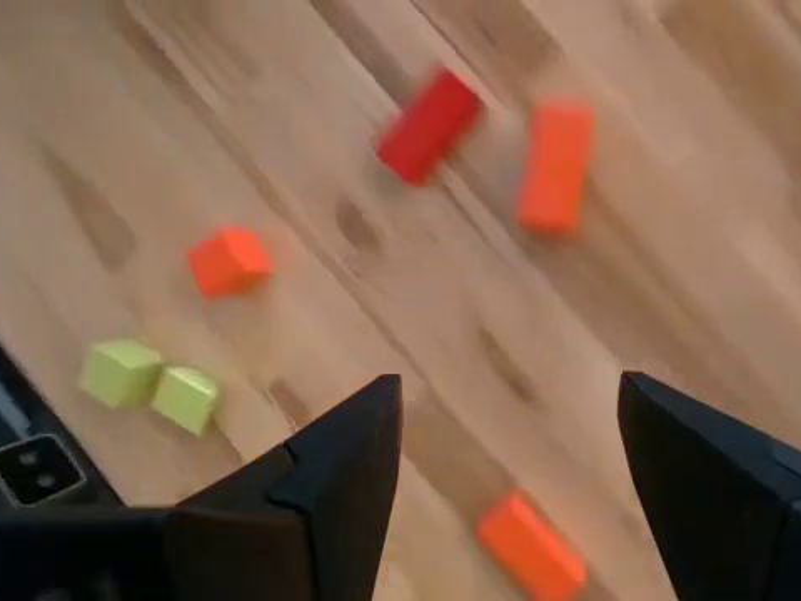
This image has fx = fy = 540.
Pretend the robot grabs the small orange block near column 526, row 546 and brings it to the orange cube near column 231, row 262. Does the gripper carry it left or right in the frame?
left

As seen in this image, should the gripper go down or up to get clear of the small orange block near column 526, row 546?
up

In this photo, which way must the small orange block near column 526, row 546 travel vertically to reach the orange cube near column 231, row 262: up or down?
up

